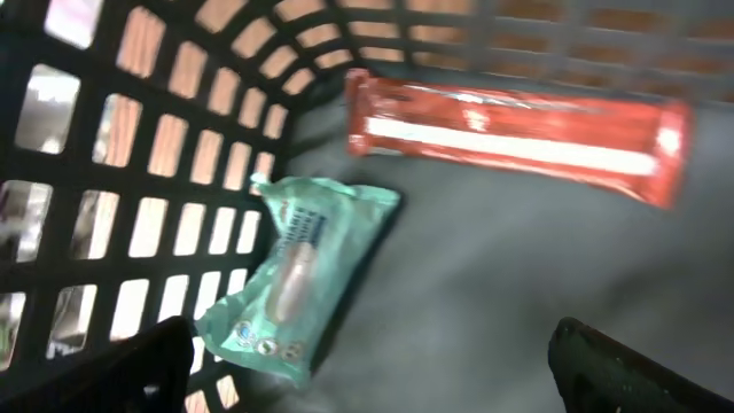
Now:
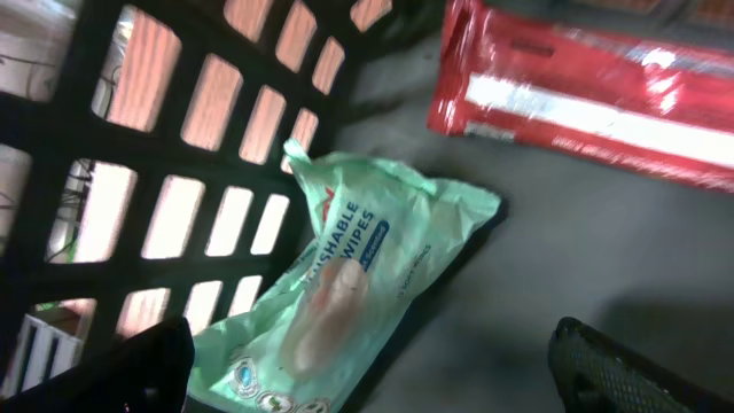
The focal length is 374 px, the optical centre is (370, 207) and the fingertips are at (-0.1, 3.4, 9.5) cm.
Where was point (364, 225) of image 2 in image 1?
[309, 220]
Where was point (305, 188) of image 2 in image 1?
[269, 202]
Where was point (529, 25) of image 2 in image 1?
[397, 84]
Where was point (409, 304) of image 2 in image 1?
[350, 273]
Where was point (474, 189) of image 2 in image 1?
[379, 190]
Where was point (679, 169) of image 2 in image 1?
[495, 161]
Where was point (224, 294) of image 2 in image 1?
[222, 280]
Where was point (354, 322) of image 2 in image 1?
[311, 283]
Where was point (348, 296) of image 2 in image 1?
[304, 266]
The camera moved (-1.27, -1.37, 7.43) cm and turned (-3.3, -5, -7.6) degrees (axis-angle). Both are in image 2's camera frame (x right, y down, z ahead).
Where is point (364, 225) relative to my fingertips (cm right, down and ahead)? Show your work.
In image 1: (309, 220)
Lens distortion: small
With the camera's turn undone = (309, 220) rotated by (3.3, 5, 7.6) degrees = (342, 193)
Shift in y = 193 − 225 = -32 px
Pixels from centre = 193 − 207 = -14 px
Depth = (focal length × move down − pixels from centre × move ahead) ÷ shift = (374 × (-1.37) − (-14) × 7.43) ÷ (-32) = (-512.38 − (-104.02)) ÷ (-32) = -408.36 ÷ (-32) = 12.8 cm
Right of the camera = (x − centre x) × depth ÷ focal length = (364 − 370) × 12.8 ÷ 374 = -0.2 cm
Down from the camera = (y − centre y) × depth ÷ focal length = (225 − 207) × 12.8 ÷ 374 = 0.6 cm
Offset = (right, down, depth) − fingertips = (-0.2, 0.6, 12.8) − (-0.1, 3.4, 9.5) = (-0.1, -2.8, 3.3) cm
Is that point where the fingertips would close? no
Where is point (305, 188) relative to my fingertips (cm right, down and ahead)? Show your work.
In image 1: (269, 202)
Lens distortion: small
With the camera's turn undone = (269, 202) rotated by (3.3, 5, 7.6) degrees = (306, 170)
Shift in y = 170 − 188 = -18 px
Pixels from centre = 170 − 207 = -37 px
Depth = (focal length × move down − pixels from centre × move ahead) ÷ shift = (374 × (-1.37) − (-37) × 7.43) ÷ (-18) = (-512.38 − (-274.91)) ÷ (-18) = -237.47 ÷ (-18) = 13.2 cm
Right of the camera = (x − centre x) × depth ÷ focal length = (305 − 370) × 13.2 ÷ 374 = -2.3 cm
Down from the camera = (y − centre y) × depth ÷ focal length = (188 − 207) × 13.2 ÷ 374 = -0.7 cm
Offset = (right, down, depth) − fingertips = (-2.3, -0.7, 13.2) − (-0.1, 3.4, 9.5) = (-2.2, -4.1, 3.7) cm
Is that point where the fingertips would close? no
